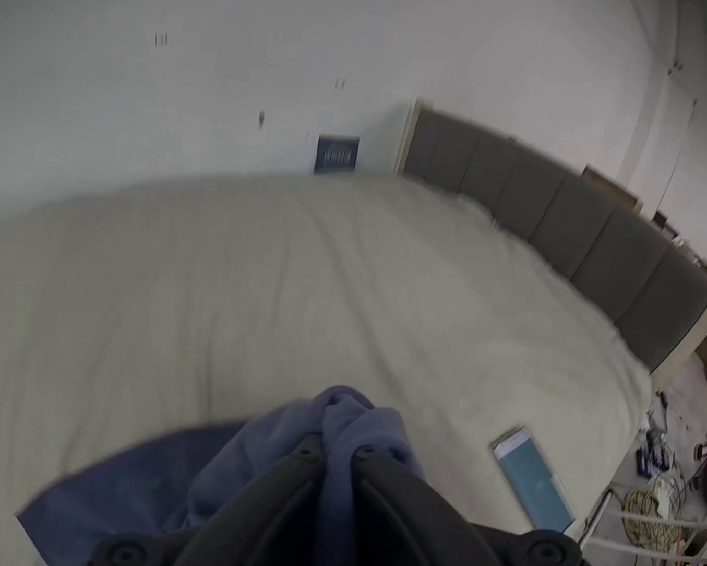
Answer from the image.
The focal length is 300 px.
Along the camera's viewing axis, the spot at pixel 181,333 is 33.4 centimeters out.
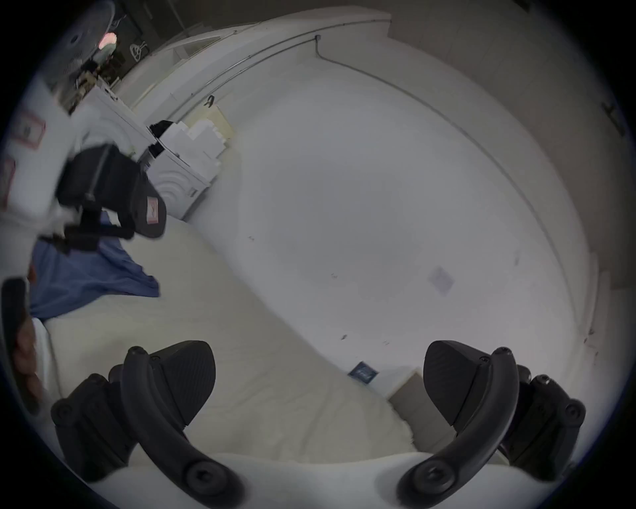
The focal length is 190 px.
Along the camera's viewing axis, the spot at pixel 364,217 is 133.9 centimeters out.
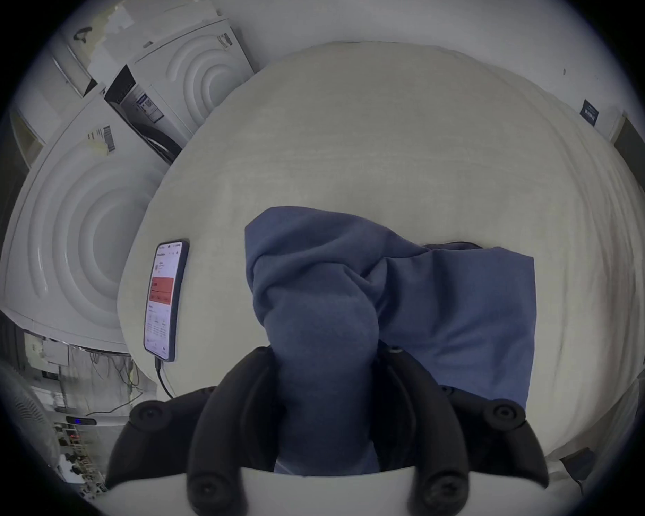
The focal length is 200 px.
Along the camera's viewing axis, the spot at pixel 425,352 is 11.4 centimeters out.
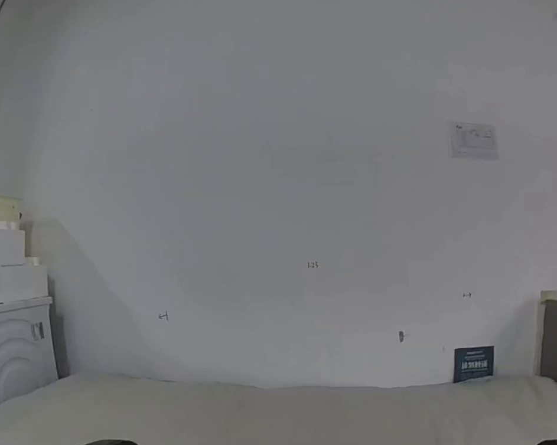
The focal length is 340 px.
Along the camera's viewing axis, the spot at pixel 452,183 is 121.0 centimeters out.
